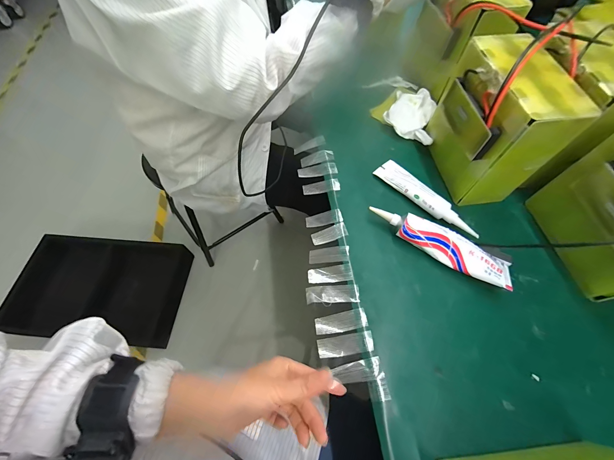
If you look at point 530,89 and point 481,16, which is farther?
point 481,16

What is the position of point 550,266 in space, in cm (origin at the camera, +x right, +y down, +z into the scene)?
(30.1, 4.5, 33.0)

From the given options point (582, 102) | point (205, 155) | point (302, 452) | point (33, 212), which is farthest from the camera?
point (33, 212)

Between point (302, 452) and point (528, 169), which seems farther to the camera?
point (302, 452)

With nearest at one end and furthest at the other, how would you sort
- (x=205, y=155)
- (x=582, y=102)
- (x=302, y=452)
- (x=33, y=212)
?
(x=582, y=102) → (x=302, y=452) → (x=205, y=155) → (x=33, y=212)

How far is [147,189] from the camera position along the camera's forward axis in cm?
144.0

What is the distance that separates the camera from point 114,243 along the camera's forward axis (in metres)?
1.068

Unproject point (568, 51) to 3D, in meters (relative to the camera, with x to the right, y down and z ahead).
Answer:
(0.289, -0.197, 0.296)

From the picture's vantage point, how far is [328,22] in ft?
1.159

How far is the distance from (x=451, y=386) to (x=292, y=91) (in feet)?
1.373

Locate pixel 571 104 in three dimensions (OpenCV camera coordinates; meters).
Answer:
(0.249, -0.119, 0.252)

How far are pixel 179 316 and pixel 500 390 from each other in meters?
1.060

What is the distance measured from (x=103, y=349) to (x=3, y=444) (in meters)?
0.073

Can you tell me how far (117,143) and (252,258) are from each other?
0.918 meters

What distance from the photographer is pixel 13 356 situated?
0.207 meters

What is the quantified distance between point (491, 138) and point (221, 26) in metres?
0.343

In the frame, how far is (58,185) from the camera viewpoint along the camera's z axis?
1.453 meters

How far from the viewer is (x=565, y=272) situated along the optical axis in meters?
0.325

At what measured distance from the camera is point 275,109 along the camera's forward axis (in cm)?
40.1

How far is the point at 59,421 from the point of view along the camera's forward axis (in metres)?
0.197

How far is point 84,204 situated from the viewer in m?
1.407

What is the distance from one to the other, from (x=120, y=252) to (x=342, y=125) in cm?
103.1

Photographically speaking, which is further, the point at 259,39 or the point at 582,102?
the point at 259,39
